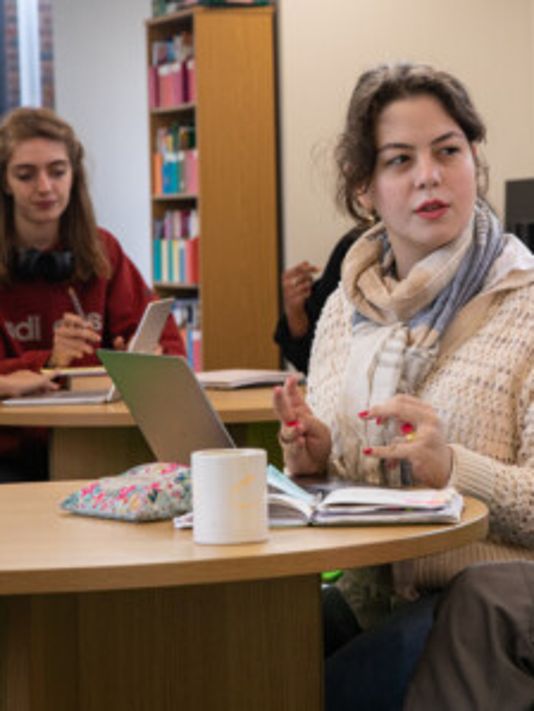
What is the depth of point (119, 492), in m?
2.131
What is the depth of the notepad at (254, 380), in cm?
406.6
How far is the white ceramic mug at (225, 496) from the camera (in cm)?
187.1
